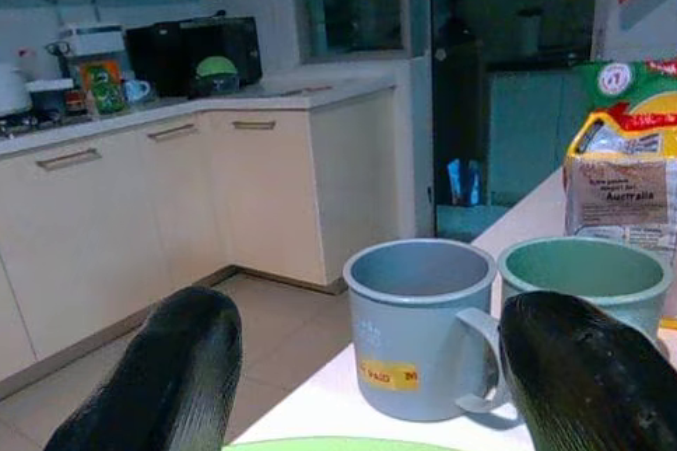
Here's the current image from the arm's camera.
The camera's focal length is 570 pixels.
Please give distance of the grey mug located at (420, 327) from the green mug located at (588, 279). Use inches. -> Roughly 5 inches.
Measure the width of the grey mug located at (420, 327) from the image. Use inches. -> I'd put it at 3 inches.
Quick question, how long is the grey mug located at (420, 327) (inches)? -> It measures roughly 4 inches.
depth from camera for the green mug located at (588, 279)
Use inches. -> It's 13 inches away.
